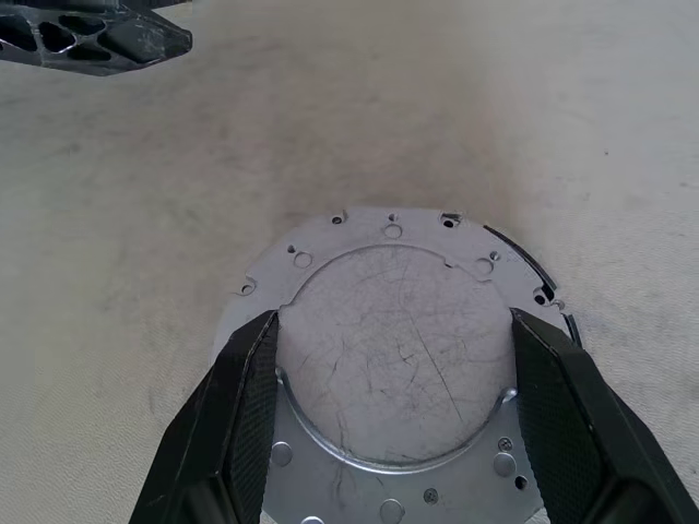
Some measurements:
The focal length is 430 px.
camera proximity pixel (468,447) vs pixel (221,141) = pixel (468,447)
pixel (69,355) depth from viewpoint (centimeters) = 15.6
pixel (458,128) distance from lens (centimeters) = 18.0
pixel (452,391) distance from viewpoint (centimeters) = 9.5
